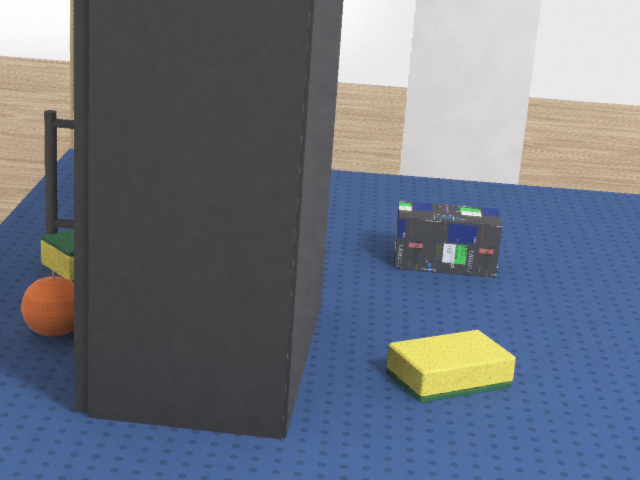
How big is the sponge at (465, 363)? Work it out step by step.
Actual span ≈ 12.9 cm
Edge pixels: (389, 375), (513, 356)
Span in pixels = √((513 − 389)² + (375 − 356)²) = 125 px
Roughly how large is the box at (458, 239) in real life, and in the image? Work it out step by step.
Actual span ≈ 13.1 cm
Edge pixels: (396, 234), (499, 243)
Span in pixels = √((499 − 396)² + (243 − 234)²) = 103 px
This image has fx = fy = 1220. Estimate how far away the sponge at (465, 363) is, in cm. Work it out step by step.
Depth = focal length × actual span ÷ span in pixels = 1220 × 12.9 ÷ 125 = 125.9 cm
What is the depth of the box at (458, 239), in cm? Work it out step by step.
Depth = focal length × actual span ÷ span in pixels = 1220 × 13.1 ÷ 103 = 155.2 cm
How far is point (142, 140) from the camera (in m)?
1.052
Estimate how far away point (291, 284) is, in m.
1.083
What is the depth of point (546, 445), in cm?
116.0
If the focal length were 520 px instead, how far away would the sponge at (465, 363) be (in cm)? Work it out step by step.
Depth = focal length × actual span ÷ span in pixels = 520 × 12.9 ÷ 125 = 53.7 cm
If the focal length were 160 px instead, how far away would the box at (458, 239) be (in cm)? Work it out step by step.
Depth = focal length × actual span ÷ span in pixels = 160 × 13.1 ÷ 103 = 20.3 cm
